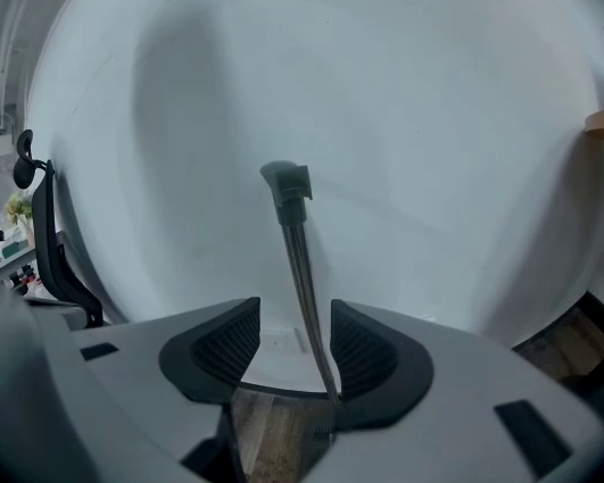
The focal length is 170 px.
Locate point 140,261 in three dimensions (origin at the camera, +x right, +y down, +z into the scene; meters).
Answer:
(-0.389, 0.060, 0.325)

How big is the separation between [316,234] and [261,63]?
8.94 inches

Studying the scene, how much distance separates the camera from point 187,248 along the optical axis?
0.892ft

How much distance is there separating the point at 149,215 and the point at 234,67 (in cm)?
29.2

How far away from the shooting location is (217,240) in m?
0.252

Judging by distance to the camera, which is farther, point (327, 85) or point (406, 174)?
point (406, 174)

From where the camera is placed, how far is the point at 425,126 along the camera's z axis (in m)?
0.145

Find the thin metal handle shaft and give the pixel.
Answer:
[298,261]

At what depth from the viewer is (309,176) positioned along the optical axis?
0.191 m

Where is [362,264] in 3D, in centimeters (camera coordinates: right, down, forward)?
(8.3, 3.2, 23.1)

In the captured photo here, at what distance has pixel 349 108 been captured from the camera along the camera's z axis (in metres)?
0.151

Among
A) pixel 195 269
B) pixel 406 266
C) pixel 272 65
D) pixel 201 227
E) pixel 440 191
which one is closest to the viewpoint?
pixel 272 65

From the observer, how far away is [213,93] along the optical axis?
0.517 feet

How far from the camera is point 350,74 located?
0.133 m

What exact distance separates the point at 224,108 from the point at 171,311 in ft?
1.612

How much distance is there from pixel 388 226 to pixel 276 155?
6.41 inches

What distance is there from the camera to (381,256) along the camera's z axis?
22.2 cm

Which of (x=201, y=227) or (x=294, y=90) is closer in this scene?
(x=294, y=90)
